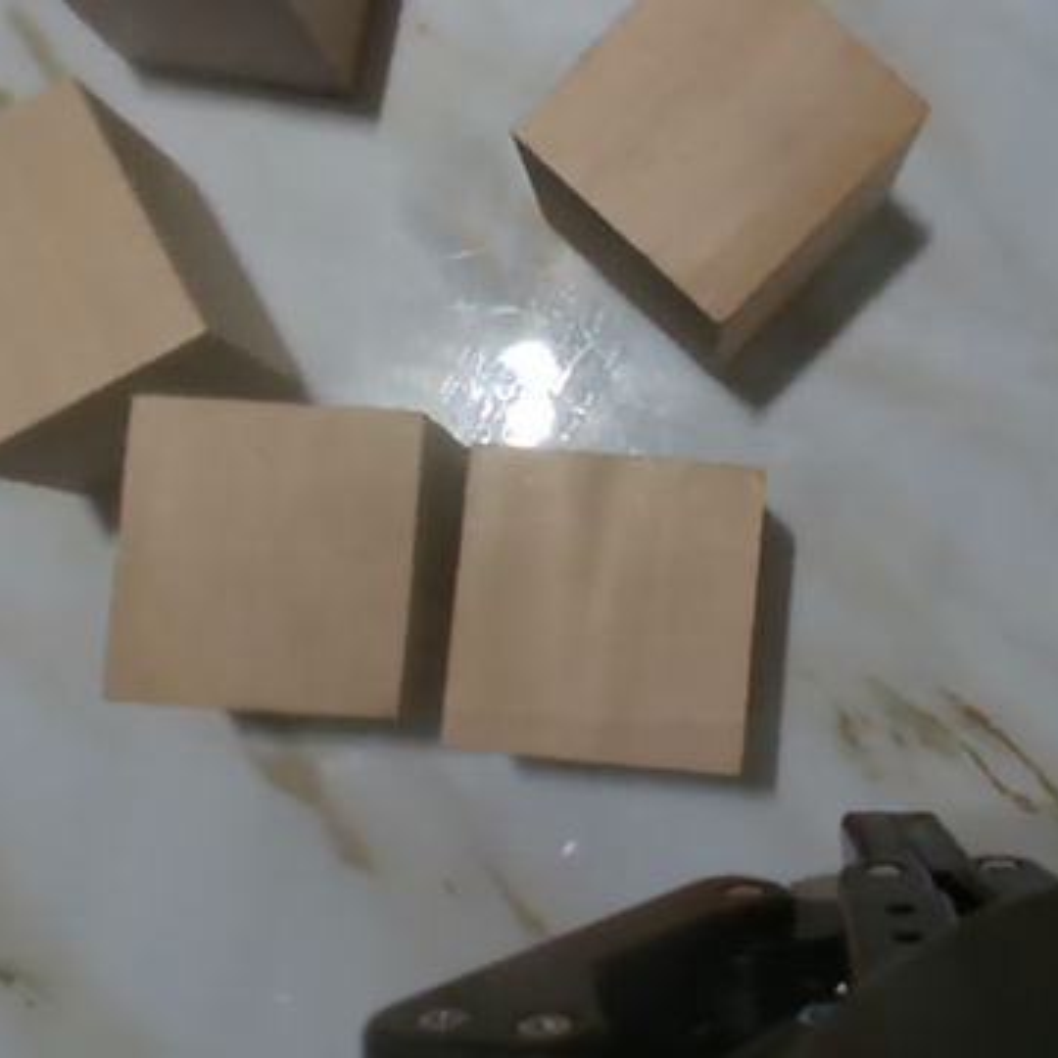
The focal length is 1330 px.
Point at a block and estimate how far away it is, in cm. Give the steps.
Location: (601, 659)
Endpoints: (591, 763), (619, 455)
Size in the image = √((619 - 591)² + (763 - 455)²) = 309 px
Real size ≈ 6.0 cm
Distance = focal length × real size / size in the image = 1330 × 6.0 / 309 = 25.8 cm
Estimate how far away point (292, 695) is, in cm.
25.7
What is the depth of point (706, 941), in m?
0.126
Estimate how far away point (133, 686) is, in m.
0.257
